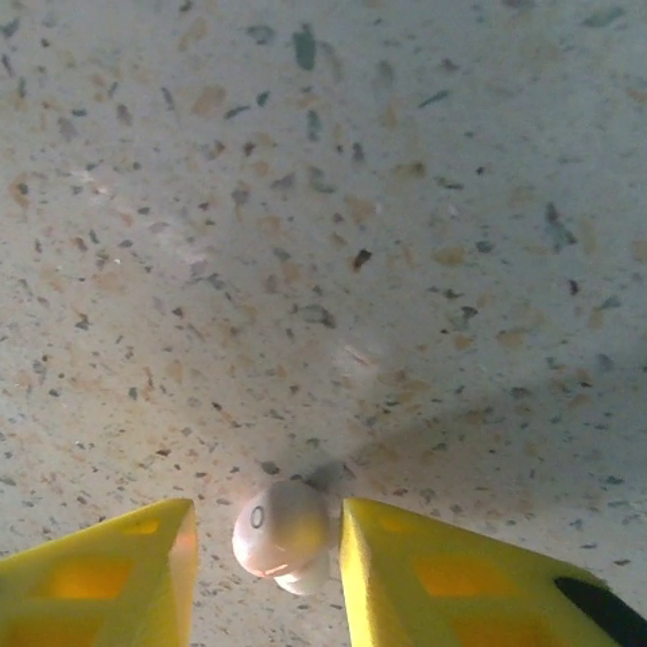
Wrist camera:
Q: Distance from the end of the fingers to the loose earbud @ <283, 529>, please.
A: 0.6 cm
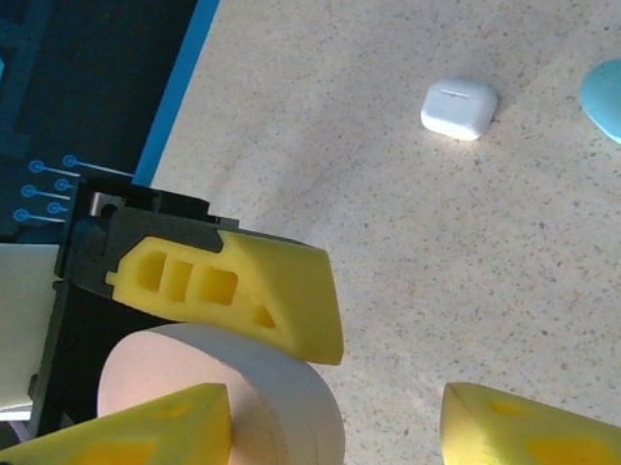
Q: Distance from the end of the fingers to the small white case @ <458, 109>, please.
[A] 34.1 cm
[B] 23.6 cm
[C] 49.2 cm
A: A
